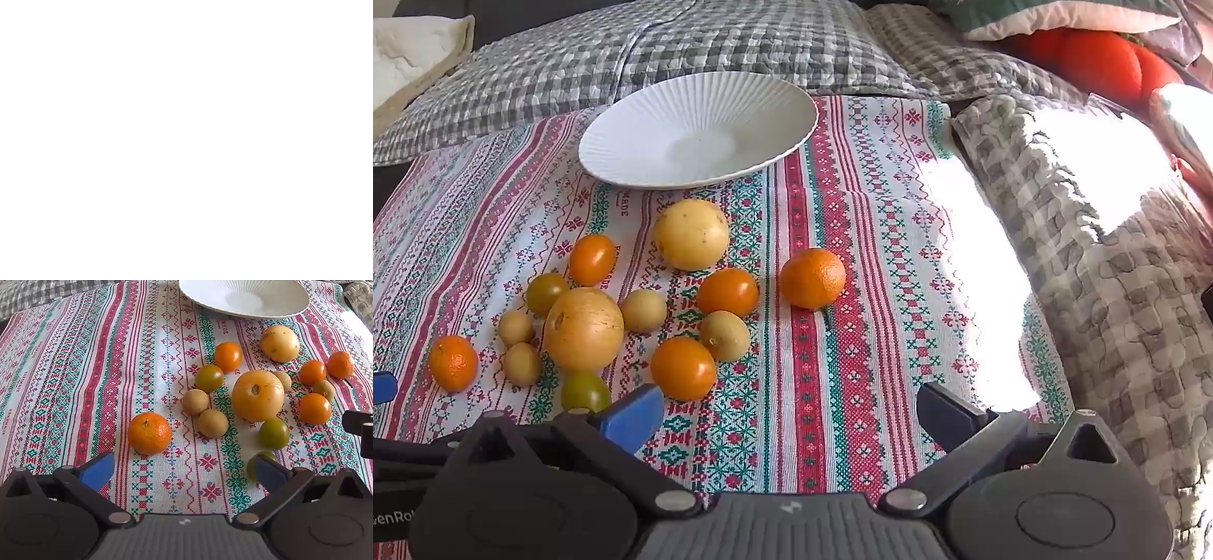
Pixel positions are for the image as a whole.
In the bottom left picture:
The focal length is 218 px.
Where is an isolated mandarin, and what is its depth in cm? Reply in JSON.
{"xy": [149, 429], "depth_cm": 17.6}
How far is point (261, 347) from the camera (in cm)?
25.4
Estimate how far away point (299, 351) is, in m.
0.261
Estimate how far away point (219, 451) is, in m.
0.198
